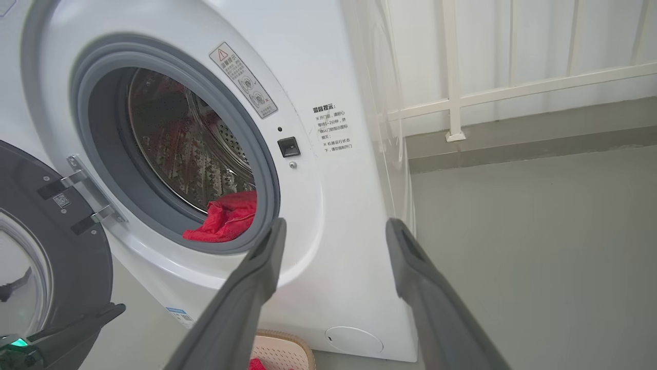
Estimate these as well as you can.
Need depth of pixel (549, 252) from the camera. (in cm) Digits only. 55.4
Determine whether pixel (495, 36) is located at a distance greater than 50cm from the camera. yes
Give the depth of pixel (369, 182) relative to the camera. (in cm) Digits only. 25.6
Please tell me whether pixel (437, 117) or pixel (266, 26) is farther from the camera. pixel (437, 117)
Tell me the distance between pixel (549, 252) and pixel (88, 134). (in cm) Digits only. 91.5
